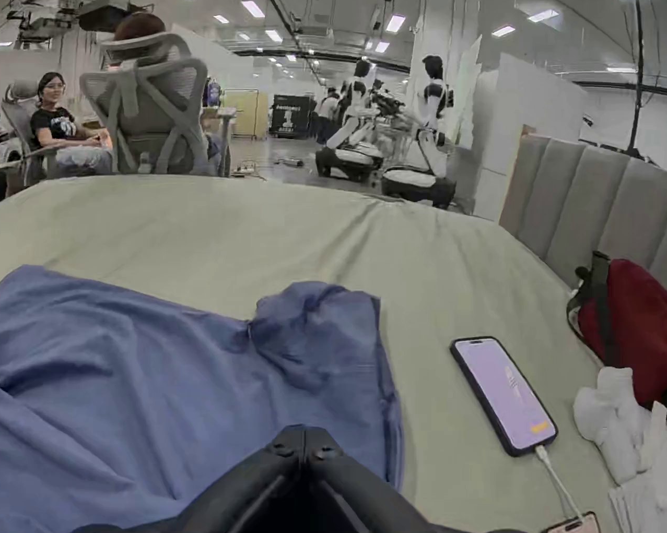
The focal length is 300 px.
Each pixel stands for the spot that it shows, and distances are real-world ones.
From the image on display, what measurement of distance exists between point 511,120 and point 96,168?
325.9cm

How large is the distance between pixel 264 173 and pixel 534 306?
3405 millimetres

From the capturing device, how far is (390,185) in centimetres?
274.8

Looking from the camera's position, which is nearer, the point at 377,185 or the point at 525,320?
the point at 525,320

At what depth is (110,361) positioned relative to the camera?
0.214 m

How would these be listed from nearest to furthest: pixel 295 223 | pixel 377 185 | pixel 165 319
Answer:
pixel 165 319 < pixel 295 223 < pixel 377 185

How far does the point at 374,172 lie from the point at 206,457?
389.4 centimetres

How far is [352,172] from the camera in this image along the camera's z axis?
138.78 inches

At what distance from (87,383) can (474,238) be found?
0.836 m

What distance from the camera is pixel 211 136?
1.332 meters

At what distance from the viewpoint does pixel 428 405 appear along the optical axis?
0.260m

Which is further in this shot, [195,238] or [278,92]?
[278,92]

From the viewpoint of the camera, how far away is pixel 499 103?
7.572 feet

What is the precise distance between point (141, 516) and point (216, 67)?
8063mm

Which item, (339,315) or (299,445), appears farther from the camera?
(339,315)

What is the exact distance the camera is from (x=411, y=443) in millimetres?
220

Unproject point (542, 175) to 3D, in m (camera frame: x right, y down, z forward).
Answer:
(0.619, -0.282, 0.726)

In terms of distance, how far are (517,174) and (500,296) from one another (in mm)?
616

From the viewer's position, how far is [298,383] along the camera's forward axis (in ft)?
0.799

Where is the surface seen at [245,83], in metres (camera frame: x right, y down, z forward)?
(-2.076, -4.605, 6.348)

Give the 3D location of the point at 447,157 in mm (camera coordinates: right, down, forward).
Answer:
(1188, -1143, 2860)

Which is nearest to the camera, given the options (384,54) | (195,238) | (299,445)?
(299,445)

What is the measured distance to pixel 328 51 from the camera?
20.485 ft
